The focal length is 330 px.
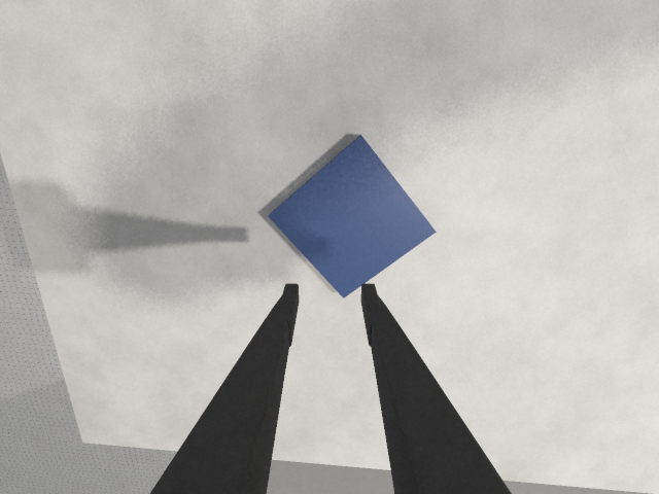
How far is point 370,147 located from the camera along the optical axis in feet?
0.621

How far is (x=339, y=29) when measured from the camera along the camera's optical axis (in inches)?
6.98

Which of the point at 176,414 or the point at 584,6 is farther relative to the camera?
the point at 176,414

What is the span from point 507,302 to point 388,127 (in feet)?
0.479

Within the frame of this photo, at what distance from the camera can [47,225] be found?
0.226 meters

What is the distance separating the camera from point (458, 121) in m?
0.190

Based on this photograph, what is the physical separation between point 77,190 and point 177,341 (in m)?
0.127

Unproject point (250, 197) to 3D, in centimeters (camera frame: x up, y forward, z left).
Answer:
(3.2, 21.2, 5.1)

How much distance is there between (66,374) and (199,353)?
119 mm

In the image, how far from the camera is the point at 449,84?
0.184 meters

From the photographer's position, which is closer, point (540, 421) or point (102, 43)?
point (102, 43)

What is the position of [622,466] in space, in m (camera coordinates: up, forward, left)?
(-0.186, 0.276, -0.248)

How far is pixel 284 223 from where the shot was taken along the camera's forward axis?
20.8 cm

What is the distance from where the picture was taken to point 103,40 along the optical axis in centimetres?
18.5

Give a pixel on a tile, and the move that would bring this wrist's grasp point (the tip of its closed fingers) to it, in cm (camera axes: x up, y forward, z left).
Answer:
[352, 218], offset (3.8, 6.0, -1.4)

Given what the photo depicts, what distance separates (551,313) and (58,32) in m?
0.356

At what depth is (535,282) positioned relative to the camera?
0.730 ft

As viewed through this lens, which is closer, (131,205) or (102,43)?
(102,43)
